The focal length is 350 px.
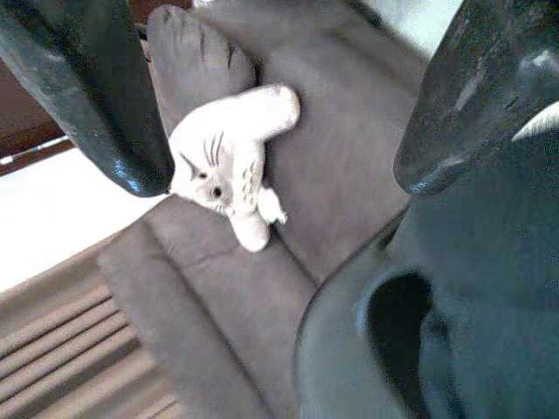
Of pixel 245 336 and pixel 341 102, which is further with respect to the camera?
pixel 245 336

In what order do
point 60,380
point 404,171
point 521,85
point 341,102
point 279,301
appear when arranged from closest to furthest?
point 521,85, point 404,171, point 341,102, point 279,301, point 60,380

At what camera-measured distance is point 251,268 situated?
956mm

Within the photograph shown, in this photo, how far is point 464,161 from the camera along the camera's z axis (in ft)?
0.252

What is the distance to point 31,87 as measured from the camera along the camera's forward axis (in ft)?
0.199

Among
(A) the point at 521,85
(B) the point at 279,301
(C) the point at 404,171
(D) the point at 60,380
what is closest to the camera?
(A) the point at 521,85

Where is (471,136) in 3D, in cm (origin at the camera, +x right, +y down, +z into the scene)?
(3.9, -1.5, 7.0)

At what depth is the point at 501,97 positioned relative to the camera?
60 millimetres

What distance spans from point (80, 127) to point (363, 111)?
2.001 ft

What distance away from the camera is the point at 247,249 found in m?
0.967

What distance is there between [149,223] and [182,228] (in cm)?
12.8

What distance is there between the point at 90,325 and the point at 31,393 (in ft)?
0.785

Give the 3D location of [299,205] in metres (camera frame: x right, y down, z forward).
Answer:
(0.044, -0.017, 0.779)

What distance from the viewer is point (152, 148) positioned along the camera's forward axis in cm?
8.3

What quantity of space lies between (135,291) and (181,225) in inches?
9.15

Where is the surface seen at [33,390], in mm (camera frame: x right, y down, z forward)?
(-761, 553, 1075)

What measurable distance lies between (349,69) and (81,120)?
0.685 metres

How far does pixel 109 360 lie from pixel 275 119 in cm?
98.8

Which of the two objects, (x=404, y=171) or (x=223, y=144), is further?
(x=223, y=144)

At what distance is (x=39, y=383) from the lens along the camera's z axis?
1.087 metres

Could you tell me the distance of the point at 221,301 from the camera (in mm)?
966

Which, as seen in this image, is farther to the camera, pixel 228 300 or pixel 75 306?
pixel 75 306

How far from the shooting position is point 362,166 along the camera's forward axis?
61.0 centimetres
